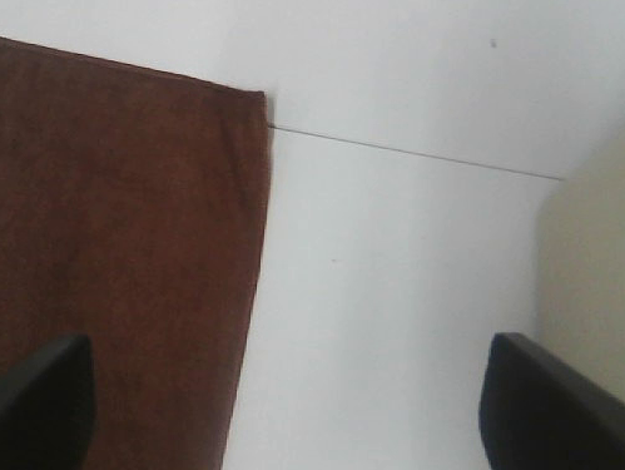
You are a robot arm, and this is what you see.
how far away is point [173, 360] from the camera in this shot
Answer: I'd estimate 381 mm.
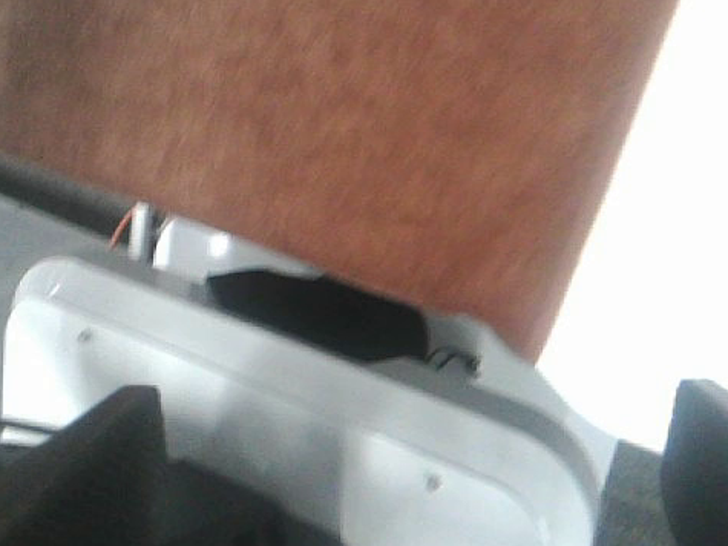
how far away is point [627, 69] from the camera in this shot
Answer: I'd estimate 213 mm.
